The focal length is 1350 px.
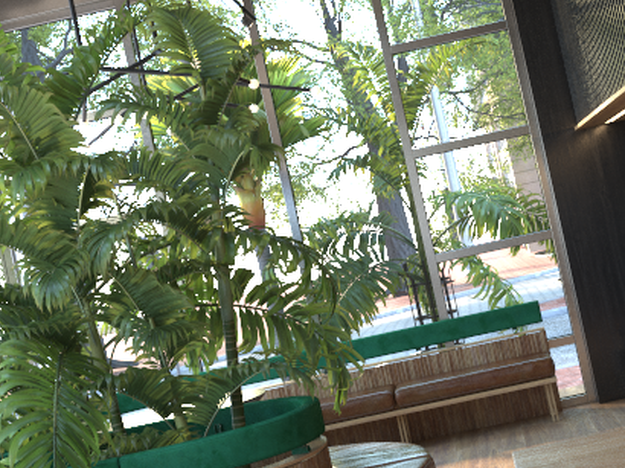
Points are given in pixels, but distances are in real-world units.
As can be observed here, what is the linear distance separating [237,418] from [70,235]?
49.0 inches

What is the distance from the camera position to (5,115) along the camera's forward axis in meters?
6.76

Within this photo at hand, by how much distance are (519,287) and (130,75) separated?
3.39m

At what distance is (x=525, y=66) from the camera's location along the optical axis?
10.1 m

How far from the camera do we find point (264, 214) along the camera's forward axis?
10446 mm

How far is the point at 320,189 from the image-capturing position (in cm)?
1039

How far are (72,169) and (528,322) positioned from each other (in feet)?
15.2

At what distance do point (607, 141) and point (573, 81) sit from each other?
0.64 m

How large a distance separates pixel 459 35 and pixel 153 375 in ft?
15.2

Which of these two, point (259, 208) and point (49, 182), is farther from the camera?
point (259, 208)

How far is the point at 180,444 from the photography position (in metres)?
6.12

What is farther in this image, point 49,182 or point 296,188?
point 296,188

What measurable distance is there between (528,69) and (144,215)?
181 inches

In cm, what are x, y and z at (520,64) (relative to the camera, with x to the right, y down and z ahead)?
(158, -128, 1016)

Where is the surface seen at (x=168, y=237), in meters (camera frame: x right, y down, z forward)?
(-0.71, 0.01, 6.78)

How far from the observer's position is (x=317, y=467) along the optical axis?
21.1 ft

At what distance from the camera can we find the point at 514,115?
10.2m

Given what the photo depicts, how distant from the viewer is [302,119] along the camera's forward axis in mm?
10401

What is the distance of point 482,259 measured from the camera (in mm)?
10260

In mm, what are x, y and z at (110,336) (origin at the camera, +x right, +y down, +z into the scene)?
(-1544, 783, 10586)

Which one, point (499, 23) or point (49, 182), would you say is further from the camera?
point (499, 23)
